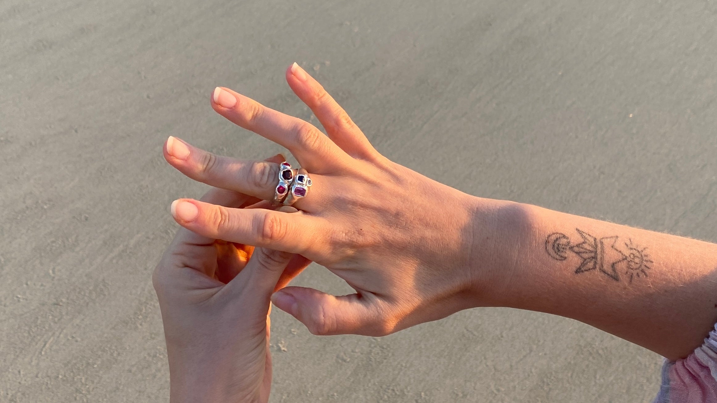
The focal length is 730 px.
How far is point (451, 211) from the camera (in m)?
0.39
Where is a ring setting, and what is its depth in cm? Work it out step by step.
Location: (283, 183)
Opposite edges: (276, 206), (288, 163)
Apparent size = sqrt((288 - 276)**2 + (206 - 163)**2) = 45 px
True size ~ 2.3 cm
Depth = focal length * true size / apparent size = 730 * 2.3 / 45 = 37.3 cm
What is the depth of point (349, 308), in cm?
37.0
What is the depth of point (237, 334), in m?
0.38
